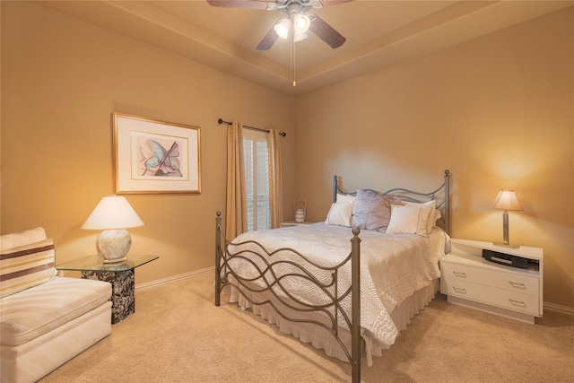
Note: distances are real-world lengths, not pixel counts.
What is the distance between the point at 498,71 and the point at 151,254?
179 inches

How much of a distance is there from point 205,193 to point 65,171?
1.55m

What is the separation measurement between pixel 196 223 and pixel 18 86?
223cm

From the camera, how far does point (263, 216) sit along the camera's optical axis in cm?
432

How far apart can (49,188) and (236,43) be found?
8.86ft

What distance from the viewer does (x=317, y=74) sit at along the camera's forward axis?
3.97m

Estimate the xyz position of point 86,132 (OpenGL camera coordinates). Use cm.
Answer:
(-212, 63, -268)

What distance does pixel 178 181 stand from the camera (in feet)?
11.1

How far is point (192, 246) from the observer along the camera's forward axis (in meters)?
3.53

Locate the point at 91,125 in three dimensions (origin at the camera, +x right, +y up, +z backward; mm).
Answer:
(-2091, 708, -2711)

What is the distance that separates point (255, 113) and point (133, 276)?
9.64 feet

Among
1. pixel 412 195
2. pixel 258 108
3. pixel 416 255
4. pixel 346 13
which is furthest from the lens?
pixel 258 108

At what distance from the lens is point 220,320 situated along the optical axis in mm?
2352

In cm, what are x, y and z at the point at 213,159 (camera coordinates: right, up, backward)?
(-109, 48, -374)

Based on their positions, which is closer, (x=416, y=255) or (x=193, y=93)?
(x=416, y=255)

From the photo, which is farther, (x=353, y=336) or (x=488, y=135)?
(x=488, y=135)

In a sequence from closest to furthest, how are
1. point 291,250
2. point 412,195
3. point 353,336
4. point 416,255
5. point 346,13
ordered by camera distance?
1. point 353,336
2. point 291,250
3. point 416,255
4. point 346,13
5. point 412,195

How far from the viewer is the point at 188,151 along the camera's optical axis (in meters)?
3.45

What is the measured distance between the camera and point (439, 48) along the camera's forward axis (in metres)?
3.19

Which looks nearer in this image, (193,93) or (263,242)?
(263,242)

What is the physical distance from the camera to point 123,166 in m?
2.91

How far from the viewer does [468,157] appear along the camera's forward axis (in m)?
3.02

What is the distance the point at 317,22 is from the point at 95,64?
7.87 ft
